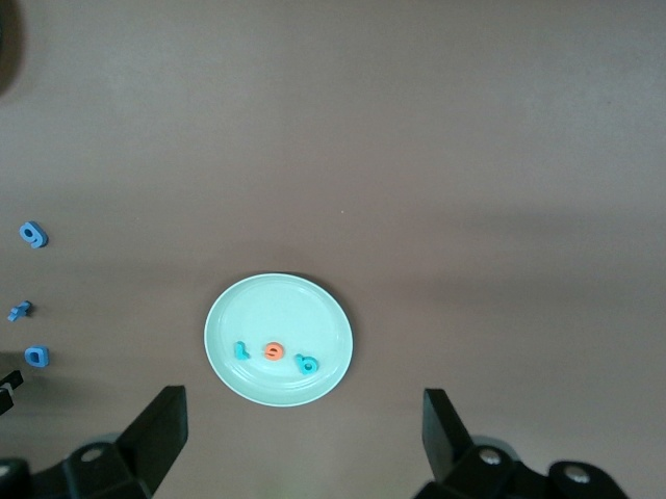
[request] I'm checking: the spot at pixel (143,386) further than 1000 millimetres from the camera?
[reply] no
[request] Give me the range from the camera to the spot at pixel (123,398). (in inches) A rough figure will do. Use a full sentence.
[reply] Relative to the camera, the spot at pixel (123,398) sits at a depth of 24 inches.
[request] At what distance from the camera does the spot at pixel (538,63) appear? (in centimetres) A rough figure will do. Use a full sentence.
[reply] From the viewpoint of this photo, the spot at pixel (538,63) is 45 centimetres away.
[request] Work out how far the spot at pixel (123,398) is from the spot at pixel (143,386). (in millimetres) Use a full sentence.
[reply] The distance from the spot at pixel (123,398) to the spot at pixel (143,386) is 42 millimetres.
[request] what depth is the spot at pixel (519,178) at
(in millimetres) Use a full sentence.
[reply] The z-distance from the camera to the spot at pixel (519,178) is 484 millimetres.
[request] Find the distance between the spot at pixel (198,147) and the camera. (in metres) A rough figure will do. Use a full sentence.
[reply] Seen from the camera, the spot at pixel (198,147) lies at a depth of 0.49 metres.
